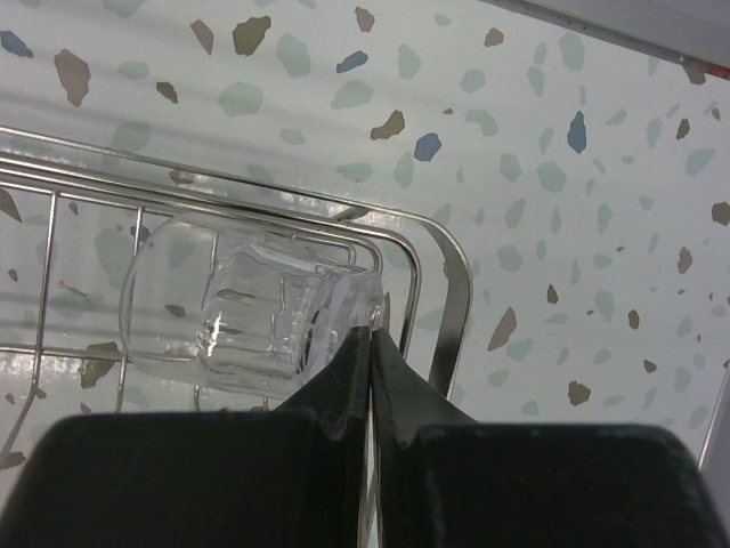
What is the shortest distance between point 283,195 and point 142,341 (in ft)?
0.320

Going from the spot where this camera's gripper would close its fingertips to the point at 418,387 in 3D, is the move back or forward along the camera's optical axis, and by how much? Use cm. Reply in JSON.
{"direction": "back", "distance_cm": 5.6}

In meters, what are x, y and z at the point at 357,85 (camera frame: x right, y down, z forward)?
(-0.008, -0.093, 0.212)

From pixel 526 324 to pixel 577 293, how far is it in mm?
38

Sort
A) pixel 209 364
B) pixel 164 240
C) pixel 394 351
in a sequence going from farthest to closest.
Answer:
pixel 209 364, pixel 164 240, pixel 394 351

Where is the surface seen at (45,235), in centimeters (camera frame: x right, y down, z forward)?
(-14.1, -1.9, 19.0)

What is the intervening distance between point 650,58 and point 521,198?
0.109 meters

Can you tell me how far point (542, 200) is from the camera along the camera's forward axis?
25.0cm

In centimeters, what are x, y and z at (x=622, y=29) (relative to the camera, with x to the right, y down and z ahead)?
(13.7, -13.9, 24.5)

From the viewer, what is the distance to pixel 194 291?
23.3 centimetres

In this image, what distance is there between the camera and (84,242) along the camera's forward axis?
194mm

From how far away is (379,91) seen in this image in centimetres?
21.5

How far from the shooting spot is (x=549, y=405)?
28.0 centimetres

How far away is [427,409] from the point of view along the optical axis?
0.265 ft

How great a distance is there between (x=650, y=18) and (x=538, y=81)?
8.1 cm

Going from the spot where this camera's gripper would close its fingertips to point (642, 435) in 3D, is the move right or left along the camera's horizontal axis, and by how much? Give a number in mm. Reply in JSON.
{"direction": "right", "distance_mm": 21}

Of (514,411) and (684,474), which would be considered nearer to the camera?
(684,474)

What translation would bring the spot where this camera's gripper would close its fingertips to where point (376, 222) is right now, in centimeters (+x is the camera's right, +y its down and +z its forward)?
(0.3, -4.8, 8.0)

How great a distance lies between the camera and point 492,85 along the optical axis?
22.9 centimetres

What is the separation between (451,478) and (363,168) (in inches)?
7.93

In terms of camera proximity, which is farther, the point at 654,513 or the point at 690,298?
the point at 690,298

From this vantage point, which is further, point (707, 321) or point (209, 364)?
point (707, 321)

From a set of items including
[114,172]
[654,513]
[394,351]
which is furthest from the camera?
[114,172]

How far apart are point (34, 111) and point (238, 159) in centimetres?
8.1

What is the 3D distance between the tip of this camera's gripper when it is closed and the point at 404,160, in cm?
11.0

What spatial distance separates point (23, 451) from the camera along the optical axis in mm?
205

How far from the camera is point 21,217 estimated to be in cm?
18.6
